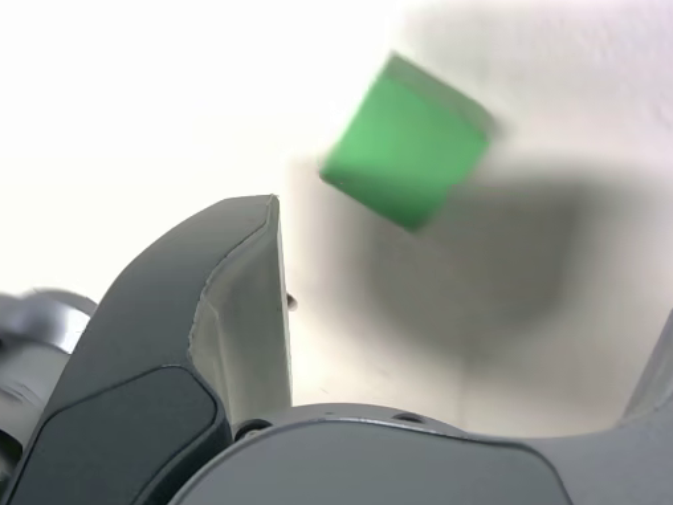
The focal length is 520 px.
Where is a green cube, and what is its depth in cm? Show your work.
Location: (407, 143)
Edge pixels: (355, 113), (461, 180)
Apparent size = √((461 − 355)² + (180 − 113)²) = 125 px
Physical size ≈ 4.0 cm
Depth = focal length × physical size / apparent size = 520 × 4.0 / 125 = 16.6 cm
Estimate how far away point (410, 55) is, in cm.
18.6
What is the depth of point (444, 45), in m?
0.181
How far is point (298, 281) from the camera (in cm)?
24.9
